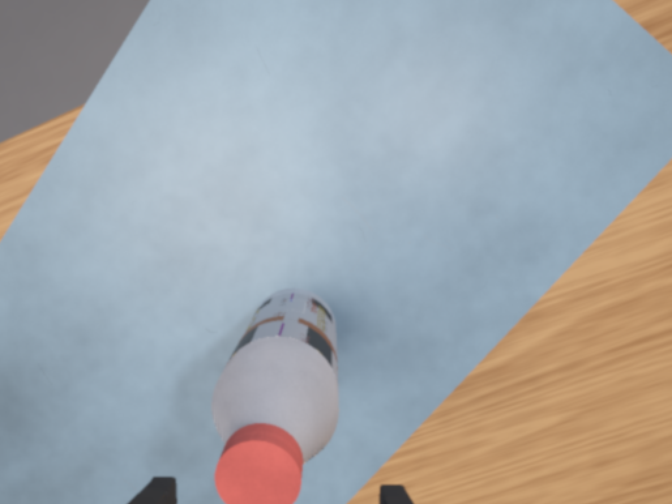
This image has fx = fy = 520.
How far from the tips of my gripper is the bottle? Answer in mm.
50 mm

my fingertips and the point at [603, 370]: how far apart? Answer in mm.
291 mm

What's the camera depth reading for the point at [650, 137]? Answer in mm.
315 mm

For the point at [650, 137], give the up-or-down offset from the gripper's boresight in the wrist image. Answer in mm.
up by 117 mm

The point at [650, 137], left or right of the fingertips, and how much? Answer in mm.
right by 212 mm

